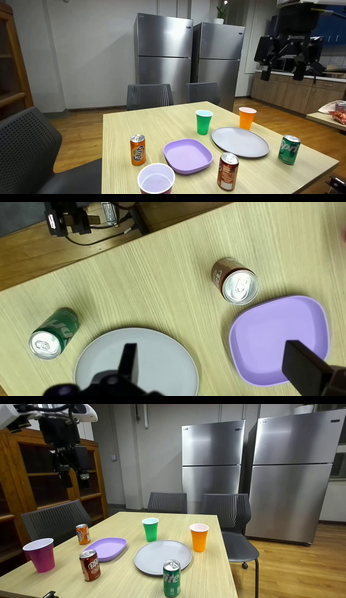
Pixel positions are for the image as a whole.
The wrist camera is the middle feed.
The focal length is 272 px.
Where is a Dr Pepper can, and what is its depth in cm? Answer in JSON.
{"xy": [226, 271], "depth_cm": 42.5}
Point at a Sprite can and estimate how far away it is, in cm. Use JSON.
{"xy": [59, 325], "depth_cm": 47.6}
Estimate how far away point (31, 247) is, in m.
1.324
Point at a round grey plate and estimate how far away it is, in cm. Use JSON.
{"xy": [161, 362], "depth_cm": 57.6}
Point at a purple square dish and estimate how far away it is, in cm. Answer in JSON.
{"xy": [276, 336], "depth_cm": 54.6}
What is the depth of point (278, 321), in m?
0.534
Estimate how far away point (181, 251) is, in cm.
49.2
